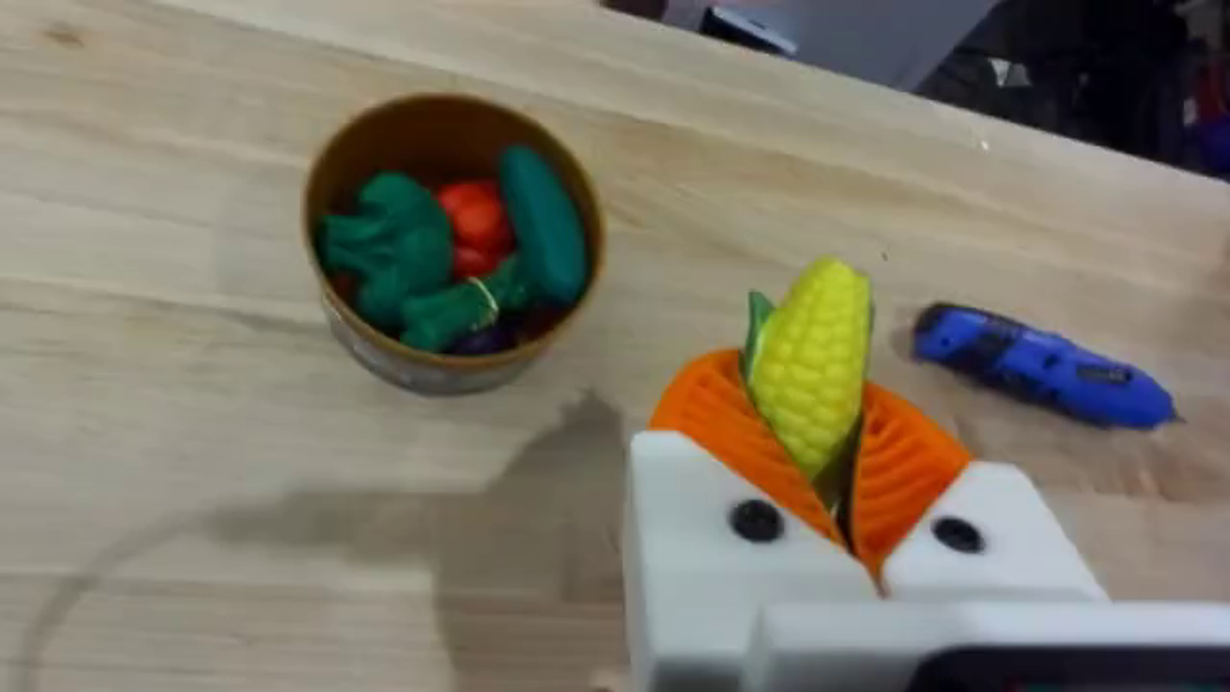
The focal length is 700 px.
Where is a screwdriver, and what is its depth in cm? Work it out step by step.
Pixel: (1040, 362)
Edges: (916, 324), (1175, 416)
Size in the image = √((1175 - 916)² + (416 - 324)²) = 275 px
True size ≈ 20.8 cm
Depth = focal length × true size / size in the image = 700 × 20.8 / 275 = 52.9 cm
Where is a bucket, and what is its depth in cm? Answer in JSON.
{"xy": [454, 243], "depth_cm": 34.2}
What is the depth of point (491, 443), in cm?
40.1
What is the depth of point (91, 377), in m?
0.352
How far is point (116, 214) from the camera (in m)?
0.377
